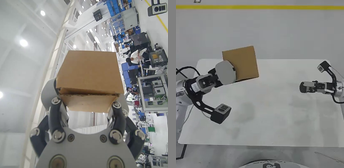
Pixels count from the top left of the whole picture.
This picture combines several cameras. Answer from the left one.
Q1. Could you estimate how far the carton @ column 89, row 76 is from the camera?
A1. Roughly 3.6 in from the viewpoint.

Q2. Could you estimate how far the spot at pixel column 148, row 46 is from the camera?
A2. Roughly 133.1 in from the viewpoint.

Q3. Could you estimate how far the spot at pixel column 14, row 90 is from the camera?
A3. Roughly 151.6 in from the viewpoint.

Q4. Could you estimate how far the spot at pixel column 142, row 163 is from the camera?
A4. Roughly 90.4 in from the viewpoint.

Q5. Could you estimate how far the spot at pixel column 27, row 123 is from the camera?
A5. Roughly 169.5 in from the viewpoint.

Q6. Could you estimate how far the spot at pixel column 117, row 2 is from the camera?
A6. Roughly 189.2 in from the viewpoint.

